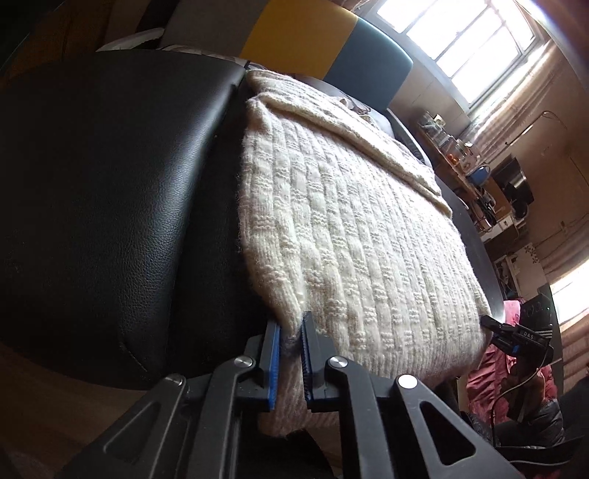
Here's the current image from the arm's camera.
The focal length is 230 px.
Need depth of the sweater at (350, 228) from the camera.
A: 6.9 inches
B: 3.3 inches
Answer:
A
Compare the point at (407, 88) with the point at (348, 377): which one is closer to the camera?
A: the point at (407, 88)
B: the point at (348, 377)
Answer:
B
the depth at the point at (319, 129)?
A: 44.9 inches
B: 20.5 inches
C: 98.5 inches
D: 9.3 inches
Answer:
D
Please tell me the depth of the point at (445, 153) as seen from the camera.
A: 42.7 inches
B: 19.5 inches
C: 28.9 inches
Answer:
A
